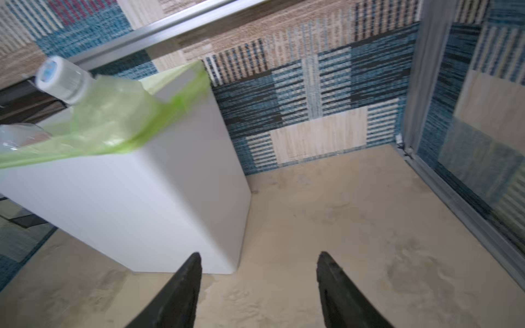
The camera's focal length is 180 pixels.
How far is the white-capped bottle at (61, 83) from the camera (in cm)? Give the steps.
Actual size ≈ 2.9 cm
Endpoints: (54, 97), (72, 63)
Size in pixels = √((72 - 54)² + (97 - 63)²) = 38 px
Distance from the camera = focal length × actual size / size in pixels = 180 × 2.9 / 38 = 13.7 cm
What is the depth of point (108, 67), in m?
0.417
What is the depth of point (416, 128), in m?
0.445
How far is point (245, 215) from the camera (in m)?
0.430
